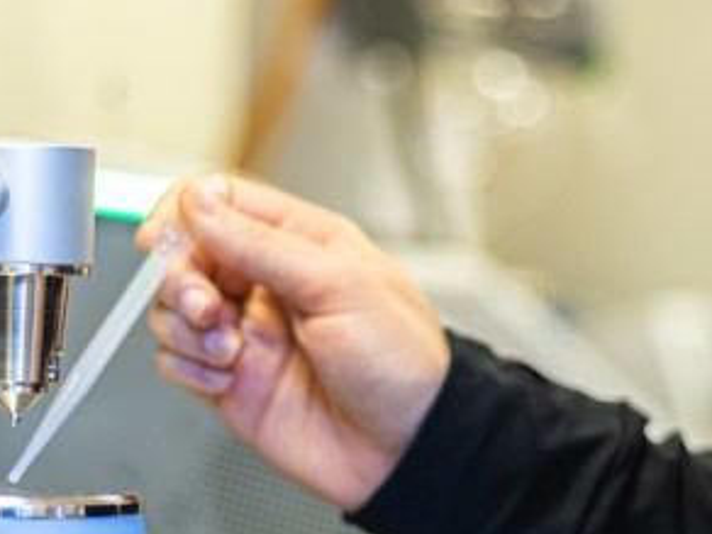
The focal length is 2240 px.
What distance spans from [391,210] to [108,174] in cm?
111

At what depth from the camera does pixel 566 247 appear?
3407mm

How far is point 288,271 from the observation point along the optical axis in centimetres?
100

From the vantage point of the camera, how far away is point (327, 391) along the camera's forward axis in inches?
40.8

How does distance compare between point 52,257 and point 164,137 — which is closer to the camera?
point 52,257

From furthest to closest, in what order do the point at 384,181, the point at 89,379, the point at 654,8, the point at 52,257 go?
the point at 654,8 > the point at 384,181 > the point at 89,379 > the point at 52,257

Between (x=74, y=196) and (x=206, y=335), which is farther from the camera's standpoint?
(x=206, y=335)

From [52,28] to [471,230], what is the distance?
536 mm

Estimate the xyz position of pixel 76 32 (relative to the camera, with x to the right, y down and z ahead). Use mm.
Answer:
(-272, -229, 2197)

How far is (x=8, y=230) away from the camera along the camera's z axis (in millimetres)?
822

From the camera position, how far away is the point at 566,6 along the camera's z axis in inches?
101

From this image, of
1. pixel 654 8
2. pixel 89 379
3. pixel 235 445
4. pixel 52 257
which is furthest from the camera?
pixel 654 8

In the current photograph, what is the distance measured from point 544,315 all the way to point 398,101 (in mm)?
681

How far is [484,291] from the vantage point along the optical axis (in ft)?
5.15

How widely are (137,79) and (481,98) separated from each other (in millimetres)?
683

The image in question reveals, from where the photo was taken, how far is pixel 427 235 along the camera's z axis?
7.60 feet

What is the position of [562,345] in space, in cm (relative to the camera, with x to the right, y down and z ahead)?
(15, 6, 158)

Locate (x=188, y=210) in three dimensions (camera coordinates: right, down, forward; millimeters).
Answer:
(-73, -25, 982)

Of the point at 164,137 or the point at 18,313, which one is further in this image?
the point at 164,137

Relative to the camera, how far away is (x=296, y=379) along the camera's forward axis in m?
1.04

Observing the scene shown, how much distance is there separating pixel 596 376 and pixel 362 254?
0.58m

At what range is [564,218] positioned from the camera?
11.2 feet

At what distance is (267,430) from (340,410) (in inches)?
1.4
